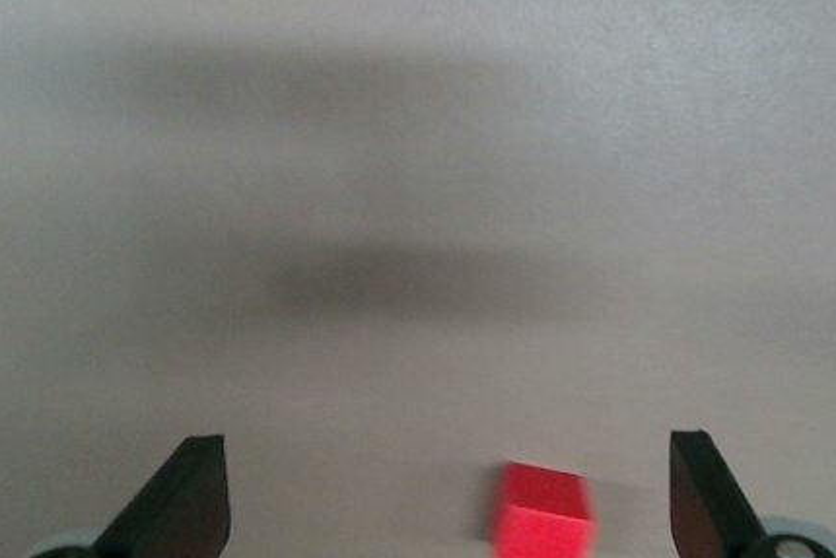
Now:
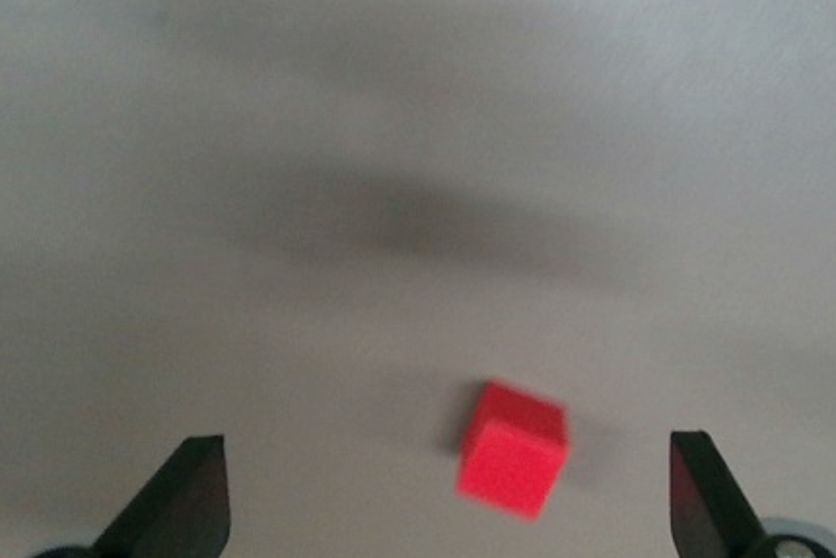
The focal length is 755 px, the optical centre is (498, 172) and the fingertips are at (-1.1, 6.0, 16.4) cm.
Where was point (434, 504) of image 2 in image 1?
out of view
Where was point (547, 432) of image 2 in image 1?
[570, 502]
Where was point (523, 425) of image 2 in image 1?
[546, 500]
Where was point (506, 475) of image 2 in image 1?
[537, 553]
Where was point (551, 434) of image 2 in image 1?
[574, 504]
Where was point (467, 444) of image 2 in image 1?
[495, 528]
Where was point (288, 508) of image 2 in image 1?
out of view
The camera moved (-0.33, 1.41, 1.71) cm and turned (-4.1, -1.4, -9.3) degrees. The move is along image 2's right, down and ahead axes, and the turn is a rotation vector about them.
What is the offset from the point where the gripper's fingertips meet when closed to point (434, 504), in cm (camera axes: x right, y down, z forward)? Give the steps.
Match in image 1: out of view, so can't triangulate
Estimated depth: about 32.8 cm
Right of the camera = (x - centre x) * depth / focal length = (434 - 498) * 32.8 / 755 = -2.8 cm
Down from the camera = (y - centre y) * depth / focal length = (504 - 172) * 32.8 / 755 = 14.4 cm
From the fingertips = (right, down, depth) - fingertips = (-2.8, 14.4, 32.8) - (-1.1, 6.0, 16.4) = (-1.7, 8.4, 16.4) cm
Between the fingers? no
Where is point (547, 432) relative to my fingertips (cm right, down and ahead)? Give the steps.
Match in image 1: (570, 502)
Lens distortion: small, but the shift is too small to rely on once the turn is undone
Estimated depth: about 29.4 cm
Right of the camera = (x - centre x) * depth / focal length = (547 - 498) * 29.4 / 755 = 1.9 cm
Down from the camera = (y - centre y) * depth / focal length = (432 - 172) * 29.4 / 755 = 10.1 cm
From the fingertips = (right, down, depth) - fingertips = (1.9, 10.1, 29.4) - (-1.1, 6.0, 16.4) = (3.0, 4.1, 13.0) cm
Between the fingers? no
